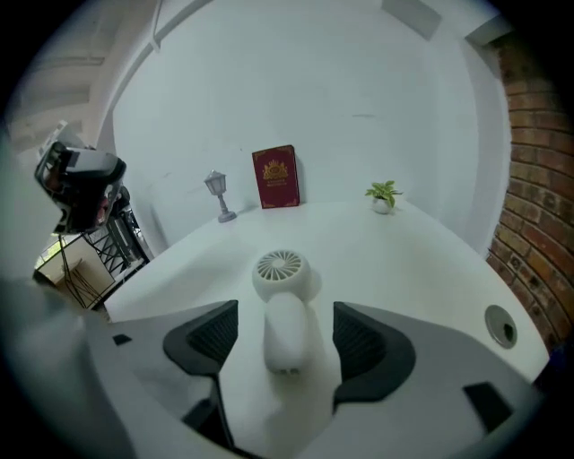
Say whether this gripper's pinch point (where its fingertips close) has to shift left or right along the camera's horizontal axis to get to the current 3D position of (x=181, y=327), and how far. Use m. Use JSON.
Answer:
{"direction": "left", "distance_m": 0.041}

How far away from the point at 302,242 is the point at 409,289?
20.2 cm

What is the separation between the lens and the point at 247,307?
6.25 inches

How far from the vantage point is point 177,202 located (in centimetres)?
70.4

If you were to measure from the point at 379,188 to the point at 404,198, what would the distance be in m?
0.21

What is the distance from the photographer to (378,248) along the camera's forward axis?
0.22 m

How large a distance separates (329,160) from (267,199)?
10.73 inches

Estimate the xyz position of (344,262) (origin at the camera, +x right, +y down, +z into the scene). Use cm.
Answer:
(9.3, 5.1, 20.8)

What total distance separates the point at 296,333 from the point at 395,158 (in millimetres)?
568

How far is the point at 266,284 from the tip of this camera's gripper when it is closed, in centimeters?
1.6

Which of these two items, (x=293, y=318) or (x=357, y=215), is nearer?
(x=293, y=318)

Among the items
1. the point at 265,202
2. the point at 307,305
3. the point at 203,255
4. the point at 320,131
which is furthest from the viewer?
the point at 265,202

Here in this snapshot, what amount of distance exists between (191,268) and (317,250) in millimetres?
265

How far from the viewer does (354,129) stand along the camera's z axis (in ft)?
1.20

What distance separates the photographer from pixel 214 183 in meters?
0.42

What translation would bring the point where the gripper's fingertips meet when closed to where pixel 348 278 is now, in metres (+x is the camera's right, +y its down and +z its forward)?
(0.093, 0.014, 0.070)

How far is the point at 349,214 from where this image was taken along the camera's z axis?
0.37m

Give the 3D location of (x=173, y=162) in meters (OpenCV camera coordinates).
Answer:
(-0.642, -0.384, 0.581)

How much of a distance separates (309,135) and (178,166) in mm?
696

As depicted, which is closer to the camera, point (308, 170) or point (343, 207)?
point (343, 207)

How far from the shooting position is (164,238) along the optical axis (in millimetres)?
941

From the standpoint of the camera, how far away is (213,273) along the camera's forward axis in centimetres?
22.9

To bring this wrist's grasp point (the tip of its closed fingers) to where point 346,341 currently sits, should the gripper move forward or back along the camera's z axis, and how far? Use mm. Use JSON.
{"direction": "back", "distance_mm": 39}

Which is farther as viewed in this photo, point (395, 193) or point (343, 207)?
point (343, 207)

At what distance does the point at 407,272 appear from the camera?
0.16 m

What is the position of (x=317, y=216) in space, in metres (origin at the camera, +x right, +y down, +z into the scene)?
(0.089, -0.042, 0.393)

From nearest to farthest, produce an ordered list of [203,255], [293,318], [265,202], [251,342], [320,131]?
[293,318], [251,342], [203,255], [320,131], [265,202]
